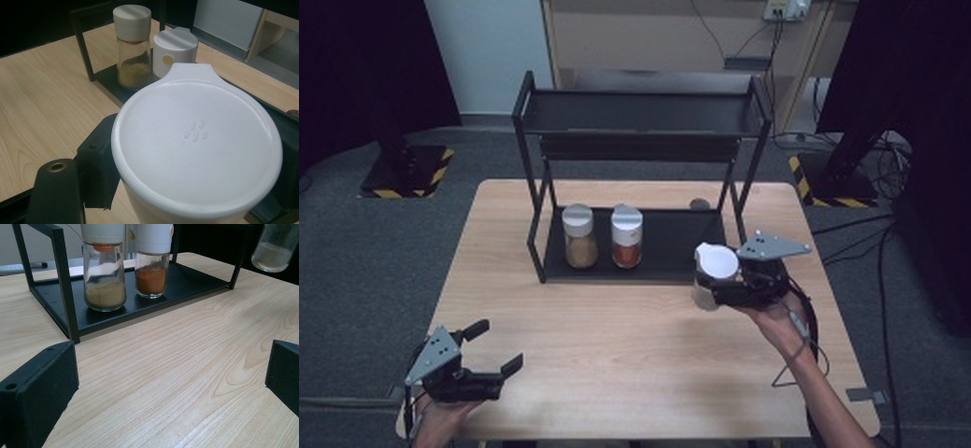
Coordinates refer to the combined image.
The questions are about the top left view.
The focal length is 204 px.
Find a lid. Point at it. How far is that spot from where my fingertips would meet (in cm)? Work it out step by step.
Where the fingertips would meet: pixel (185, 123), depth ≈ 11.2 cm
Lid: pixel (197, 140), depth ≈ 7.6 cm
Forward = object depth − fingertip depth = 7.6 − 11.2 = -3.6 cm
Right of the fingertips ≈ 0.2 cm
Down from the fingertips ≈ 0.4 cm
Straight-line distance = √(forward² + right² + down²) = √((-3.6)² + 0.2² + 0.4²) = 3.6 cm
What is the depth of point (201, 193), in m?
0.064
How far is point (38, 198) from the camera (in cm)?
5.4
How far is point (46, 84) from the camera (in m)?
0.465
